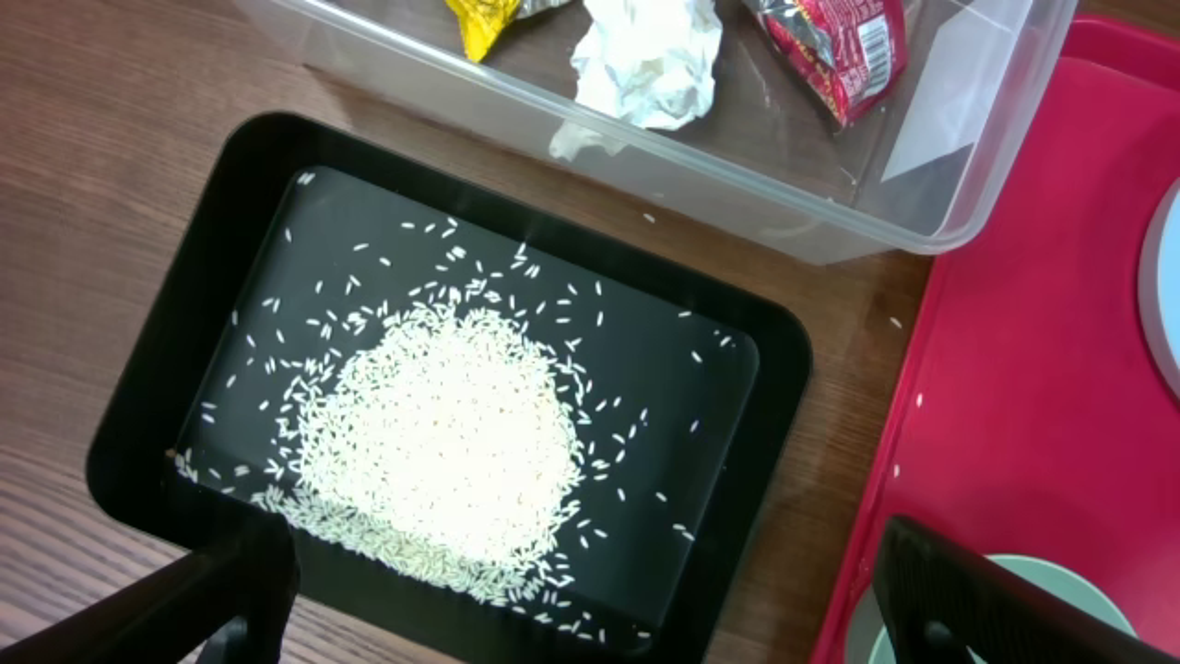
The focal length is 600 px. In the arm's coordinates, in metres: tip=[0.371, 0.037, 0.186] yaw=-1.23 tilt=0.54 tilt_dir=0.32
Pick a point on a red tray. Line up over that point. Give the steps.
Red tray: pixel (1029, 450)
Where the gripper would land: (581, 438)
Gap right in the picture: about 0.220 m
Gap up in the picture: about -0.005 m
Picture right, in the arm's axes = (cos(yaw), sin(yaw)) = (cos(-1.23), sin(-1.23)) = (0.334, -0.942)
Picture up, in the arm's axes = (-sin(yaw), cos(yaw)) = (0.942, 0.334)
Move = gap right * picture right + gap up * picture up = 0.220 * (0.334, -0.942) + (-0.005) * (0.942, 0.334) = (0.069, -0.209) m
Goal = tip + move = (0.371, 0.037) + (0.069, -0.209) = (0.440, -0.172) m
Length of the move = sqrt(0.069^2 + (-0.209)^2) = 0.220 m
Lined up before moving (within 0.02 m)? 0.220 >= 0.02, so no
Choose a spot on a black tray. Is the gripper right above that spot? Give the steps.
Black tray: pixel (653, 587)
Where the gripper would land: (581, 438)
Gap right in the picture: about 0.034 m
Gap up in the picture: about -0.071 m
Picture right, in the arm's axes = (cos(yaw), sin(yaw)) = (cos(-1.23), sin(-1.23)) = (0.334, -0.942)
Picture up, in the arm's axes = (-sin(yaw), cos(yaw)) = (0.942, 0.334)
Move = gap right * picture right + gap up * picture up = 0.034 * (0.334, -0.942) + (-0.071) * (0.942, 0.334) = (-0.056, -0.056) m
Goal = tip + move = (0.371, 0.037) + (-0.056, -0.056) = (0.315, -0.019) m
Length of the move = sqrt((-0.056)^2 + (-0.056)^2) = 0.079 m
Lined up (within 0.02 m)? 0.079 >= 0.02, so no
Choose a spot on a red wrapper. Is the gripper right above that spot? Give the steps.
Red wrapper: pixel (837, 37)
Where the gripper would land: (581, 438)
Gap right in the picture: about 0.106 m
Gap up in the picture: about 0.174 m
Picture right, in the arm's axes = (cos(yaw), sin(yaw)) = (cos(-1.23), sin(-1.23)) = (0.334, -0.942)
Picture up, in the arm's axes = (-sin(yaw), cos(yaw)) = (0.942, 0.334)
Move = gap right * picture right + gap up * picture up = 0.106 * (0.334, -0.942) + 0.174 * (0.942, 0.334) = (0.199, -0.042) m
Goal = tip + move = (0.371, 0.037) + (0.199, -0.042) = (0.570, -0.005) m
Length of the move = sqrt(0.199^2 + (-0.042)^2) = 0.203 m
Lined up (within 0.02 m)? 0.203 >= 0.02, so no
